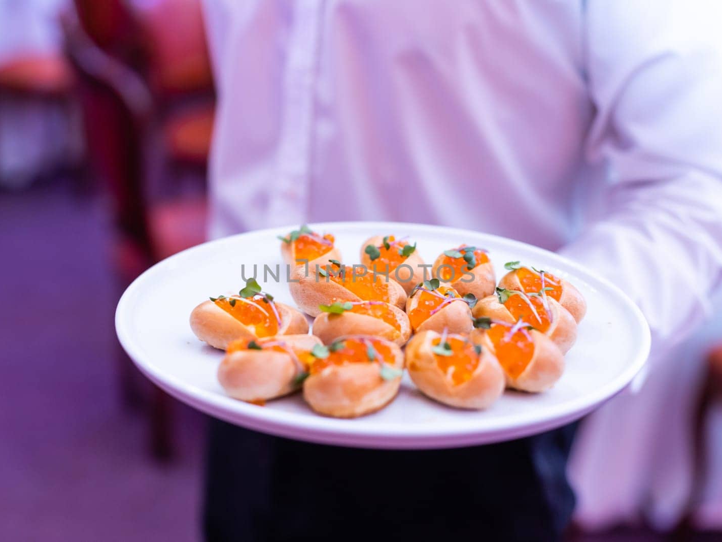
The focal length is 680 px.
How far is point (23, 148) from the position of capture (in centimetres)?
364

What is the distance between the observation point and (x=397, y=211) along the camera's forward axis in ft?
3.27

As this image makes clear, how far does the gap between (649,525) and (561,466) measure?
0.99 meters

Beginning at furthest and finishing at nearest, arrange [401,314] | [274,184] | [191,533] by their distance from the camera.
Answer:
[191,533] → [274,184] → [401,314]

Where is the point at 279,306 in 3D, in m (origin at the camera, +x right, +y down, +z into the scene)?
(-0.08, 0.03, 0.65)

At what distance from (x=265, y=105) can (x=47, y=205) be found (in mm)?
2833

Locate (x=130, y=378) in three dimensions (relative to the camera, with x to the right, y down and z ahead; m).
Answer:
(-0.66, 0.31, 1.96)

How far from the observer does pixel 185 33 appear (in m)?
2.86

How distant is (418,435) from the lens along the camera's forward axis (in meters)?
0.46

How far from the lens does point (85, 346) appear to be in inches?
90.6

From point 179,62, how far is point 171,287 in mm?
2483

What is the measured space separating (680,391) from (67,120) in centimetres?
344

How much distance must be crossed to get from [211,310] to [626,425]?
1.10m

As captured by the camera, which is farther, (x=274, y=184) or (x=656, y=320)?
(x=274, y=184)

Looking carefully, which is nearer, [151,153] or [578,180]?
[578,180]

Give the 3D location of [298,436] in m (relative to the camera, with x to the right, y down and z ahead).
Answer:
(-0.04, 0.11, 0.47)

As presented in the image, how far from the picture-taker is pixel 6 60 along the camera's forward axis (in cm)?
340

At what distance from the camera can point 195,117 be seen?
2697 mm

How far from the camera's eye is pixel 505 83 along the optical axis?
35.2 inches

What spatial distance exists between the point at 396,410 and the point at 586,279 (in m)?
0.29

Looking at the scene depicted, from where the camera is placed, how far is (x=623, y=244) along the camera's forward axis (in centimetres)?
78

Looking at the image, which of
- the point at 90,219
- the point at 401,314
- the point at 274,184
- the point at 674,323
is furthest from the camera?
the point at 90,219

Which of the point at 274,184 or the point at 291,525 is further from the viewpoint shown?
the point at 274,184
